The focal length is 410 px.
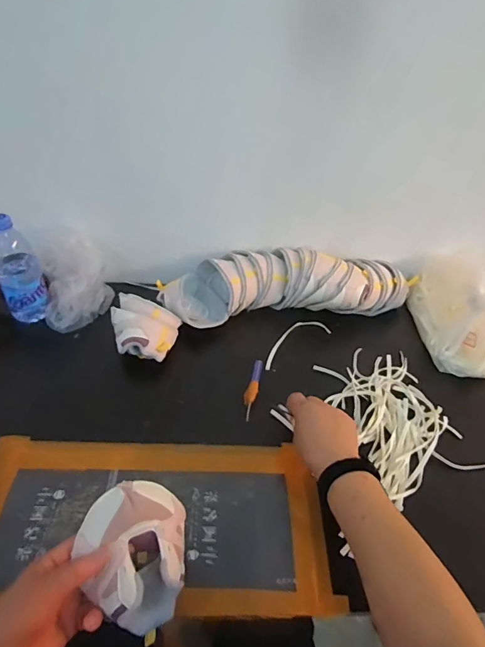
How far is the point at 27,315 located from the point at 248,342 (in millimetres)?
403

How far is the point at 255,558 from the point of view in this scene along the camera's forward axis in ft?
1.563

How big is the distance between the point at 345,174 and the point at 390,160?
0.086m

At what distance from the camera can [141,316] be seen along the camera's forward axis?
673mm

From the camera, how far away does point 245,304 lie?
31.00 inches

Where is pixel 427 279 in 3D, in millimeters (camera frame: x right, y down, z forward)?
(387, -92, 864)

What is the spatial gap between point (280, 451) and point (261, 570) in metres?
0.154

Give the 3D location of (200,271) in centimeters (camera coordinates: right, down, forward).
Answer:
(-8.2, -10.3, 81.5)

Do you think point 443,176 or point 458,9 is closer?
point 458,9

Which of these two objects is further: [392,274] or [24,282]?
[392,274]

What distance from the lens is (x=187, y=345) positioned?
0.717m

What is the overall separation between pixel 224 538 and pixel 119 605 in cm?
14.5

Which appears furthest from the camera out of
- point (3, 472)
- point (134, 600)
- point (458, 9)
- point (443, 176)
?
point (443, 176)

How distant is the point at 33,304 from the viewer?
2.433 ft

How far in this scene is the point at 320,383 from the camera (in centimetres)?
68.9

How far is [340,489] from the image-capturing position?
440 millimetres

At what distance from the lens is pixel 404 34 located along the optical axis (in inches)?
25.79

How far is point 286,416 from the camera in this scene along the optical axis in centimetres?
60.9

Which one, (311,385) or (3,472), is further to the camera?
(311,385)

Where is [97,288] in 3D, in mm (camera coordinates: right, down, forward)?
(-266, -65, 757)

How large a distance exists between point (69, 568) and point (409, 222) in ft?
2.624

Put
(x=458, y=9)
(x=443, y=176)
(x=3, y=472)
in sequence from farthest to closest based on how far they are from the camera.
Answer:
(x=443, y=176), (x=458, y=9), (x=3, y=472)

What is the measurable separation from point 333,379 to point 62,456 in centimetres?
43.1
